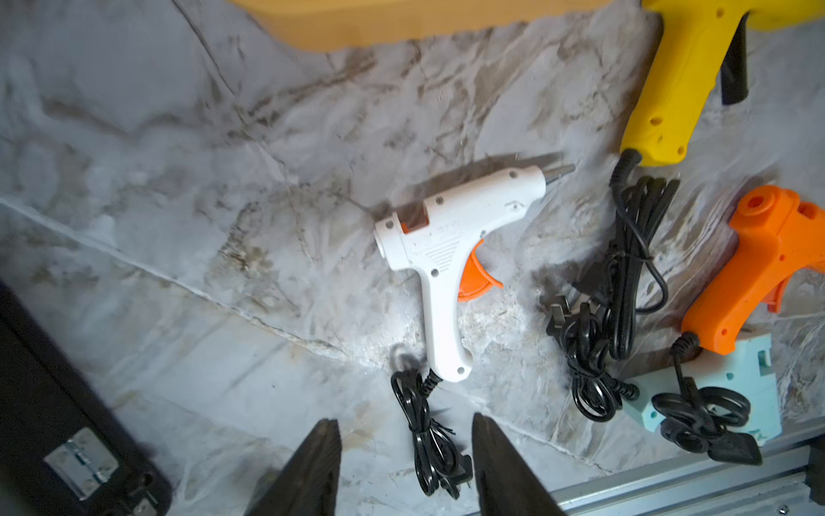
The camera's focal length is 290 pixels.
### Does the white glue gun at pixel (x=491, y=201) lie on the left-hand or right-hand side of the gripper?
Right

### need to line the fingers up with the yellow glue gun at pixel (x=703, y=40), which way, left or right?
Right

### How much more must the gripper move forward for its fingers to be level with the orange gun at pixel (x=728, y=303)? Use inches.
4.1 inches

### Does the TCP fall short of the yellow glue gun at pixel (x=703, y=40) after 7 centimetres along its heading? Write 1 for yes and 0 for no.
1

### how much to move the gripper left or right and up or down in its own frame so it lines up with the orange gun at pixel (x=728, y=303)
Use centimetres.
Right 22.0 centimetres; down 2.1 centimetres

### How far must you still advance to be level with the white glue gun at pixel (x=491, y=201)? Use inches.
4.1 inches

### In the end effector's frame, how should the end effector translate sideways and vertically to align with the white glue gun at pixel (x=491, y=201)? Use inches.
Right 1.9 inches; up 1.8 inches

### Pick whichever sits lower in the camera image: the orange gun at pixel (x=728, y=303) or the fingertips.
The fingertips

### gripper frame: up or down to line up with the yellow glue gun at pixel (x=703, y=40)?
Up

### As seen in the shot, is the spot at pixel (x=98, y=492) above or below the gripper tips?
Below

